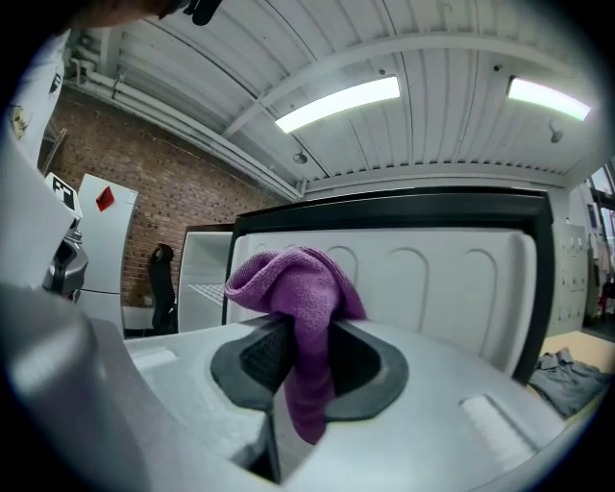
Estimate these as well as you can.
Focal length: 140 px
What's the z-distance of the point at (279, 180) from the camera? Around 86.9 inches
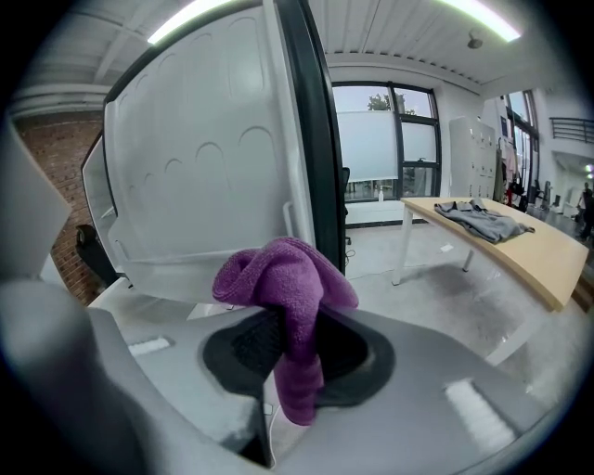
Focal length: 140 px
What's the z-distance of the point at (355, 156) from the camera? Around 80.1 inches
